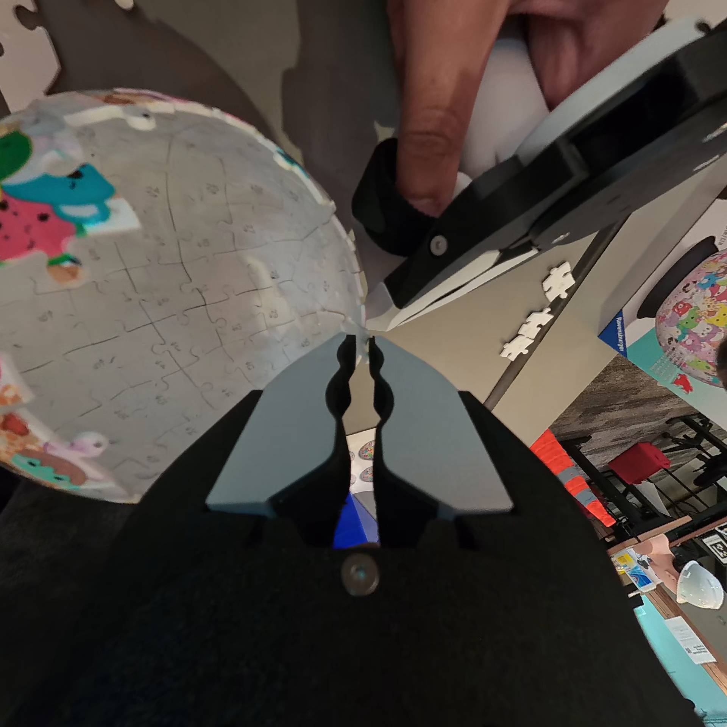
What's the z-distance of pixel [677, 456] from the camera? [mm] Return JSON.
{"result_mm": 4001}

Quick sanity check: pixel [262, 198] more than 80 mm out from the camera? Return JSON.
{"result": true}

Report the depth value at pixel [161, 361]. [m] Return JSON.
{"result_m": 0.133}

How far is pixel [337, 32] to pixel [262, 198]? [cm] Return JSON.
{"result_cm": 7.7}

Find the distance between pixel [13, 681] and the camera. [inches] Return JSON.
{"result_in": 6.2}

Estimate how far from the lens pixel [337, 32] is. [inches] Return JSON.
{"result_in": 5.0}

